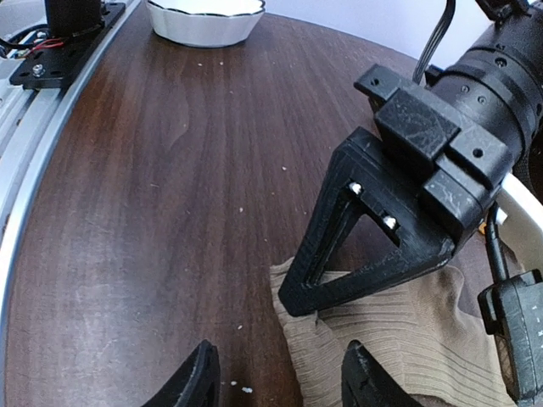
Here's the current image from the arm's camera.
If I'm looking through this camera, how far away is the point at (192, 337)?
approximately 0.124 meters

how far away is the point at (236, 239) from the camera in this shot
approximately 0.161 meters

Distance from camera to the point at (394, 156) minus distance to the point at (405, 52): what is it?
approximately -0.425 meters

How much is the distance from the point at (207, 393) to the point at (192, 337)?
approximately 0.053 meters

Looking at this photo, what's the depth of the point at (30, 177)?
approximately 0.139 meters

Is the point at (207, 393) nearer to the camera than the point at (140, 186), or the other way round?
the point at (207, 393)

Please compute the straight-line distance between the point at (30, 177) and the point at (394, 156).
approximately 0.207 meters

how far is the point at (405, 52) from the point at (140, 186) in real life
approximately 0.606 meters

